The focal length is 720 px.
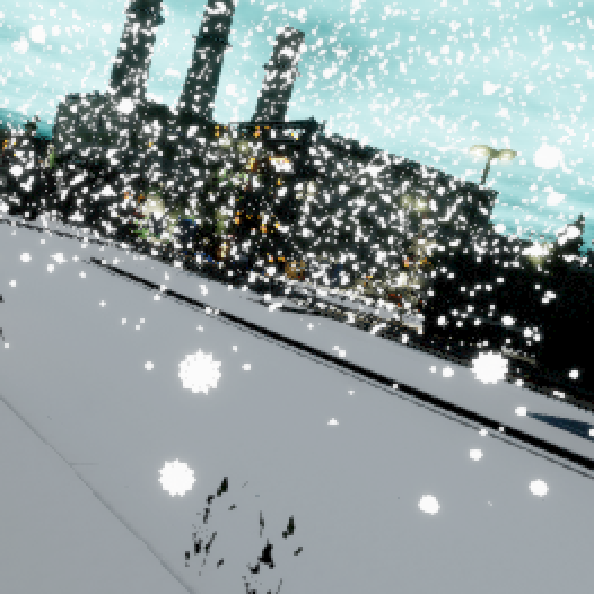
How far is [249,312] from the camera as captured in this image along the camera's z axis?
25.9m

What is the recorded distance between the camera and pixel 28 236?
1540 inches

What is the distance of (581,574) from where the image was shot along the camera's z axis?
8.72 meters

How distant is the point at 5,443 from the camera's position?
625 cm

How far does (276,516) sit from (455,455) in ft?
21.0

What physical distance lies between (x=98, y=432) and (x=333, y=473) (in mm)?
3204

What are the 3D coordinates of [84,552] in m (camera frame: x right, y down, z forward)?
(-1.48, 1.80, 4.75)

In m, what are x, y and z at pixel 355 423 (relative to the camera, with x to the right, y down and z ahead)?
(0.93, 2.31, 13.37)

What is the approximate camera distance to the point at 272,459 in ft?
31.0

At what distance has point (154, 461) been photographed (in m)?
7.91

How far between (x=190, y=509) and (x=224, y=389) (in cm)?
611

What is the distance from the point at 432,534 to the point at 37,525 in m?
5.00

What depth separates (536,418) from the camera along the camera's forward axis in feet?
61.7

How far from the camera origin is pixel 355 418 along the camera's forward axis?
13825mm

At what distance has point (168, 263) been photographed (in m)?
47.8

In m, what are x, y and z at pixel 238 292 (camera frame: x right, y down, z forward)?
(-3.02, -0.12, 34.73)

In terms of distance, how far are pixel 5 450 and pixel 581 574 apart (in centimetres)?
647
